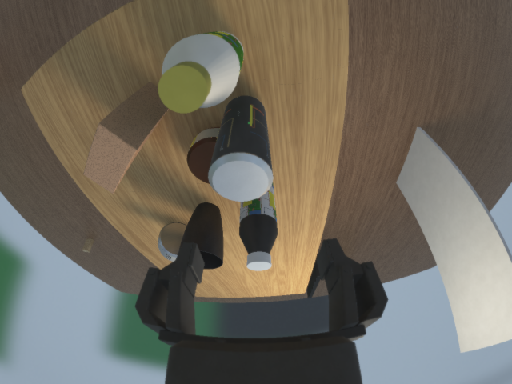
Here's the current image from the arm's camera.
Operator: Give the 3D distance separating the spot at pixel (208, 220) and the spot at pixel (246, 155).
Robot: 225 mm
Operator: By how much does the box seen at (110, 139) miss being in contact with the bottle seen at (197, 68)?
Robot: 53 mm
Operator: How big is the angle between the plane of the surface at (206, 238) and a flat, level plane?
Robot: 87 degrees
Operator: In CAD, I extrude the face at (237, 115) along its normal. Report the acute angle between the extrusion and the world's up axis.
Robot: 90 degrees
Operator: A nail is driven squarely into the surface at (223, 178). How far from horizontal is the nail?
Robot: 90 degrees
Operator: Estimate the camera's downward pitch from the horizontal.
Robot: 44 degrees
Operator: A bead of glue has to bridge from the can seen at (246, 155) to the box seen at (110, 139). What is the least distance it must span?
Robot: 68 mm
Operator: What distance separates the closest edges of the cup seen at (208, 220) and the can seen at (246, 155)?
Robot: 153 mm
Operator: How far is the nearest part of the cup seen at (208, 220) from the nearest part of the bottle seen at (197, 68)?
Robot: 218 mm
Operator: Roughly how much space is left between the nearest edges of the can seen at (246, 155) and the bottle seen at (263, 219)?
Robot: 70 mm
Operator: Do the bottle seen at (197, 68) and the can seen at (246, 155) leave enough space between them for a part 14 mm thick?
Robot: yes
